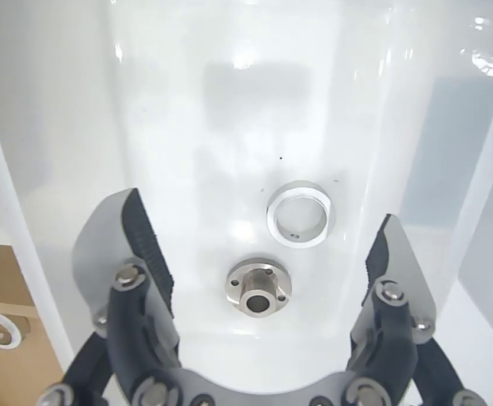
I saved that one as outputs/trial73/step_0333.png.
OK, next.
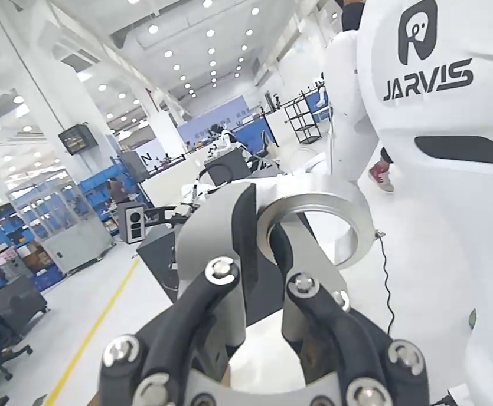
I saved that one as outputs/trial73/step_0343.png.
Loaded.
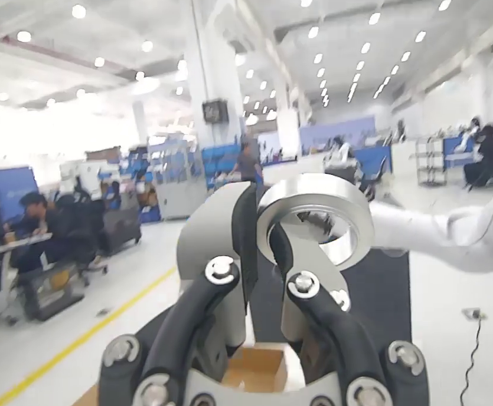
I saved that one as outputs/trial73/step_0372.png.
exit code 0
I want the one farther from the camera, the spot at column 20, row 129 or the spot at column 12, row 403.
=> the spot at column 20, row 129
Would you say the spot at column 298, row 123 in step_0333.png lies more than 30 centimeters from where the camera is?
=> no
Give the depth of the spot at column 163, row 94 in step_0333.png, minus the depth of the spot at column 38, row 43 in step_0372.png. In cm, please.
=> -603.4 centimeters
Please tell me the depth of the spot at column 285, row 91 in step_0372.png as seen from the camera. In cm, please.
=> 785.3 centimeters
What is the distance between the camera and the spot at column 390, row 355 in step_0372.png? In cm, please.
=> 6.9 centimeters
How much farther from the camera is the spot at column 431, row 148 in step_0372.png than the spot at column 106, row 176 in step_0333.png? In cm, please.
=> 556.8 centimeters
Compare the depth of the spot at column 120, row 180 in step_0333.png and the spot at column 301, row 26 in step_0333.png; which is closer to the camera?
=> the spot at column 301, row 26 in step_0333.png
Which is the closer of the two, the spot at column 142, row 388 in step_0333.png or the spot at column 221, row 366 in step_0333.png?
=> the spot at column 142, row 388 in step_0333.png
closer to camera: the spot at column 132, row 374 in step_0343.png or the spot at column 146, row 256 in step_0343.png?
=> the spot at column 132, row 374 in step_0343.png
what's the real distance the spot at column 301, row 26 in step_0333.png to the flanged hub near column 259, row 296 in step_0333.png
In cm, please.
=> 18.8 centimeters
